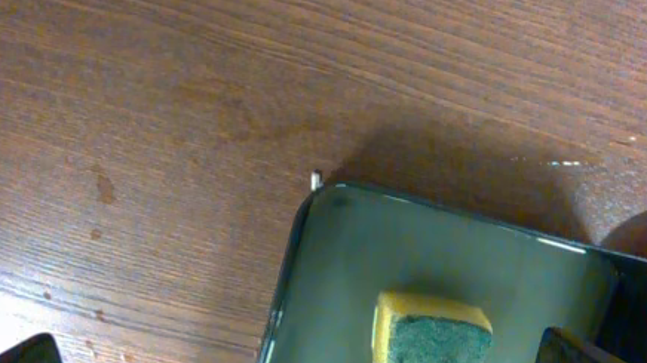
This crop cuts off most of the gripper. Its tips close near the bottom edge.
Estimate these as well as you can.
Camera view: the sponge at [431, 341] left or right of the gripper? right
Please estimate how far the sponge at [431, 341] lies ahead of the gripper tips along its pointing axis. 11.1 centimeters
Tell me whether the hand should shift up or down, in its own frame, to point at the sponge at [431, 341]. down
